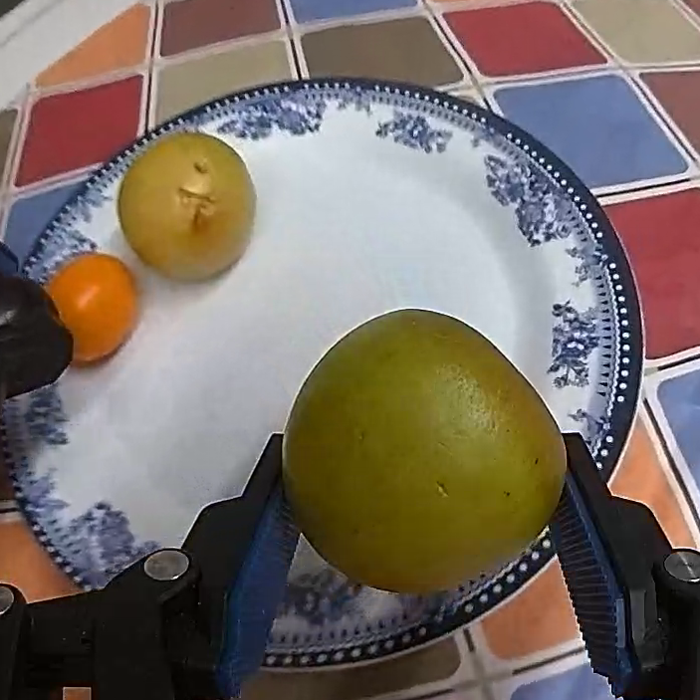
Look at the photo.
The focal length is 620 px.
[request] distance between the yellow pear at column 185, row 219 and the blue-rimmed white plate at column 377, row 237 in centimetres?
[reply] 6.8
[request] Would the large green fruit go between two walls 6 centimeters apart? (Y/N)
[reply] Y.
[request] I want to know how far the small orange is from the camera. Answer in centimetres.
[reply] 17.2
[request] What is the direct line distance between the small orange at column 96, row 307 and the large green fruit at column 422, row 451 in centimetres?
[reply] 13.5
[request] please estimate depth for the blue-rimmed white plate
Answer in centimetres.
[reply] 21.4
